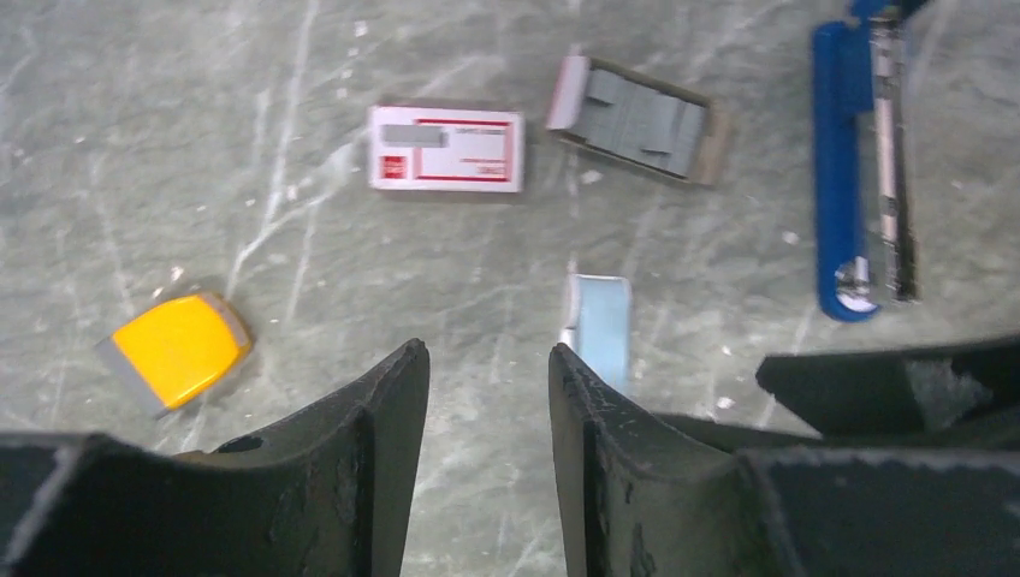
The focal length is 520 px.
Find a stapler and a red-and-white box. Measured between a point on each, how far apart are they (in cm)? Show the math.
Stapler: pixel (859, 53), depth ≈ 24.2 cm
Red-and-white box: pixel (440, 149), depth ≈ 23.6 cm
Difference across the image ≈ 20.2 cm
Depth difference = 24.2 - 23.6 = 0.6 cm
Straight-line distance = √(difference across the image² + depth difference²) = √(20.2² + 0.6²) = 20.2 cm
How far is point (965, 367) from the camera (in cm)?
15.5
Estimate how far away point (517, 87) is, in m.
0.251
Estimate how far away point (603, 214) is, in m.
0.263
